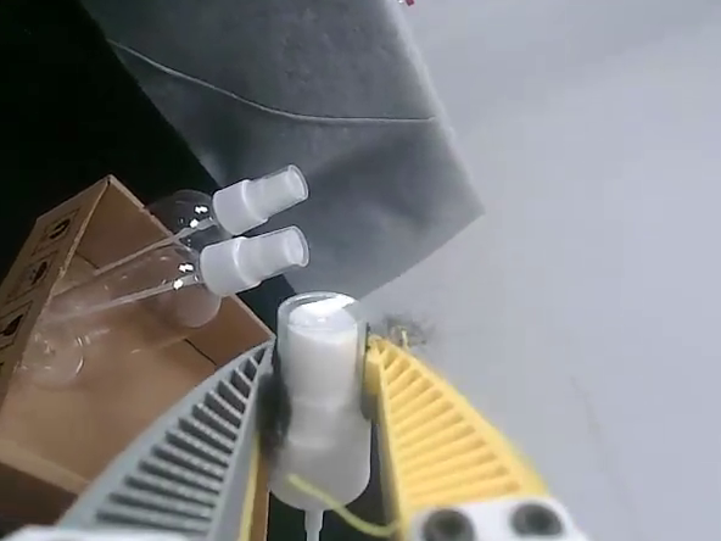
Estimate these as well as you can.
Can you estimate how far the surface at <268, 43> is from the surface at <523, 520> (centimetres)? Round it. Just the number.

37

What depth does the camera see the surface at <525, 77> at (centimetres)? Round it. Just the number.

136

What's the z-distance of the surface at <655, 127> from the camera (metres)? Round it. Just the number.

1.15

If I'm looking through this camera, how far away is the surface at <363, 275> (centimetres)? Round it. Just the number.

58

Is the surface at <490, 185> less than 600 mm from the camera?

nope

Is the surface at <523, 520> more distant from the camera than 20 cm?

nope

